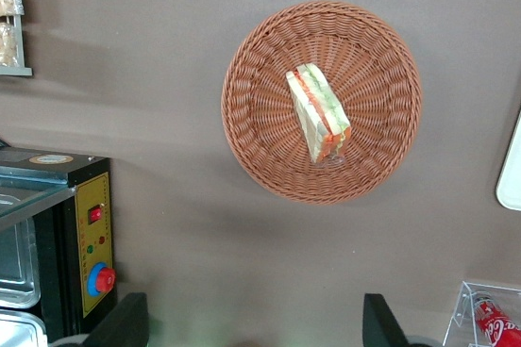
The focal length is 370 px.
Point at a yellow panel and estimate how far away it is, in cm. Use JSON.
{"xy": [90, 242], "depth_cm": 58.8}
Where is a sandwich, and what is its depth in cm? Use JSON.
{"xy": [316, 113], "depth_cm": 48.6}
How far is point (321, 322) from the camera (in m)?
0.69
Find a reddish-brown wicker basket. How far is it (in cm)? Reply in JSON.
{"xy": [265, 140], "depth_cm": 59.4}
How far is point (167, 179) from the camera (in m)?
0.64
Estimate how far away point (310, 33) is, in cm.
54.4
